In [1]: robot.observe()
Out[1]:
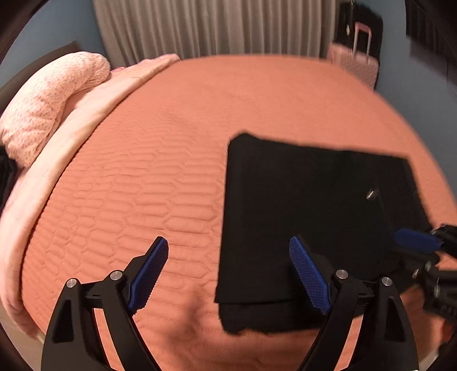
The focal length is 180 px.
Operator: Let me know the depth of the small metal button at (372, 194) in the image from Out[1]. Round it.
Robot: 7 inches
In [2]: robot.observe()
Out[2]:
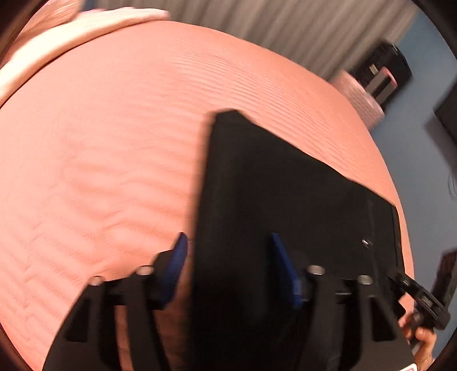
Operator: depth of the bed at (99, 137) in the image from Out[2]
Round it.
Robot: 7 inches
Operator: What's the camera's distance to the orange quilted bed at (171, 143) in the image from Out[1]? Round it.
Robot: 13 inches
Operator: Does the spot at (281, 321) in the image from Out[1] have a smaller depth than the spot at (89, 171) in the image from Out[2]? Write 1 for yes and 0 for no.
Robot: 1
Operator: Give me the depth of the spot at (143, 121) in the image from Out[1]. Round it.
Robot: 16 inches
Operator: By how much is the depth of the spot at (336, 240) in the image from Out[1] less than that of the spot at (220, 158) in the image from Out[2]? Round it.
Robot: 2 inches
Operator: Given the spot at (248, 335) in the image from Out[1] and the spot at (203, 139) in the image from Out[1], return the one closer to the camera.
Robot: the spot at (248, 335) in the image from Out[1]
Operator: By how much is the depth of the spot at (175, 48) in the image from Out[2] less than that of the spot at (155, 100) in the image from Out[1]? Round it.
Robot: 5 inches
